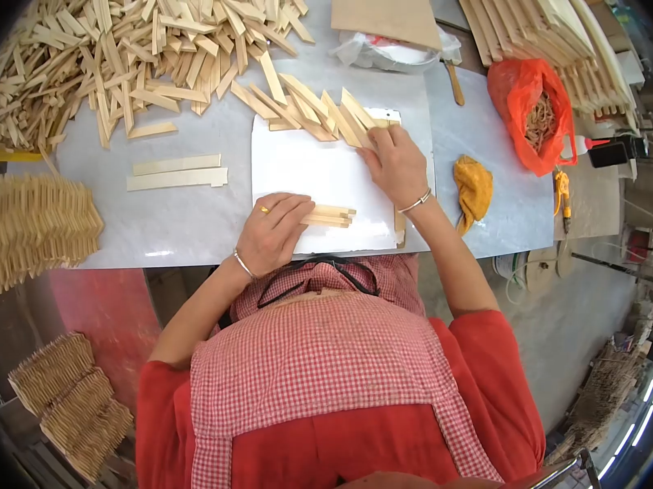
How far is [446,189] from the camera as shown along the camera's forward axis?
1.286ft

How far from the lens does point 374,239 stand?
15.14 inches

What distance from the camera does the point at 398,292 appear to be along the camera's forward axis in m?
0.403

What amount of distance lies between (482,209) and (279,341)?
0.386m

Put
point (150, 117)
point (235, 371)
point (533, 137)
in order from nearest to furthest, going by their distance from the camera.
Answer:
point (235, 371)
point (150, 117)
point (533, 137)

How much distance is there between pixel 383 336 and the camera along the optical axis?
220 mm

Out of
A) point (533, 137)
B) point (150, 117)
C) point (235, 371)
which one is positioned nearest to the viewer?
point (235, 371)

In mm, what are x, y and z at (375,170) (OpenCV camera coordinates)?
(66, -100, 325)

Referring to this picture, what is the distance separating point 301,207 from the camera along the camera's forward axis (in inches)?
12.70

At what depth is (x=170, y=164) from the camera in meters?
0.322

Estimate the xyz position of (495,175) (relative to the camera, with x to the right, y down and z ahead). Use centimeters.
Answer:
(33.3, -13.7, 39.9)

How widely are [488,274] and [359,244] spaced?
1.104 metres

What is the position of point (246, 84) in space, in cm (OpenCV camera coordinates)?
(-12.5, -24.7, 31.7)

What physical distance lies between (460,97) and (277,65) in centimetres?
34.0

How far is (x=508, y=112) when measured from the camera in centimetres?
34.6

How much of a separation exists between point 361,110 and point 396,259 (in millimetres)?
263

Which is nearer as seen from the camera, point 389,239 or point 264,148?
point 264,148

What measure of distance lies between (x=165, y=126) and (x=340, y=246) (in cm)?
34.7

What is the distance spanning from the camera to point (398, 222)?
38.1 cm

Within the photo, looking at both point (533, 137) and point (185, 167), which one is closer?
point (185, 167)

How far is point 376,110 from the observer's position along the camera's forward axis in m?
0.347

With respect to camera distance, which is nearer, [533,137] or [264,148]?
[264,148]

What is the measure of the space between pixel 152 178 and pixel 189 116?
113 mm
